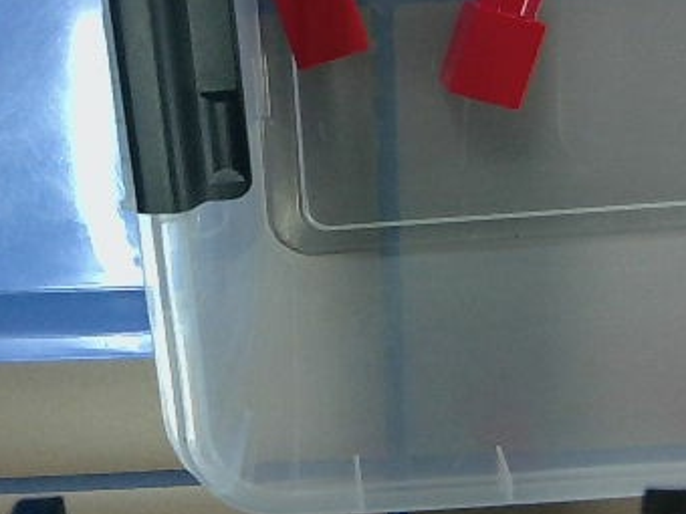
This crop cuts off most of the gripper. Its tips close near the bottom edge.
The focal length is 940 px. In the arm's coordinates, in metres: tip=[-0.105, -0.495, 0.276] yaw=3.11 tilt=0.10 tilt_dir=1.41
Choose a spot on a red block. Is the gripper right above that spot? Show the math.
Red block: pixel (497, 41)
Spot straight below the gripper: (314, 174)
Offset right in the picture ≈ 0.074 m
Offset up in the picture ≈ 0.062 m
Picture right, in the arm's axes = (cos(yaw), sin(yaw)) = (cos(3.11), sin(3.11)) = (-1.000, 0.032)
Picture up, in the arm's axes = (-sin(yaw), cos(yaw)) = (-0.032, -1.000)
Move = offset right × picture right + offset up × picture up = 0.074 × (-1.000, 0.032) + 0.062 × (-0.032, -1.000) = (-0.076, -0.060) m
New position = tip + move = (-0.105, -0.495) + (-0.076, -0.060) = (-0.181, -0.555) m
Length of the move = √((-0.076)² + (-0.060)²) = 0.097 m
Lined up (within 0.02 m)? 0.097 ≥ 0.02, so no
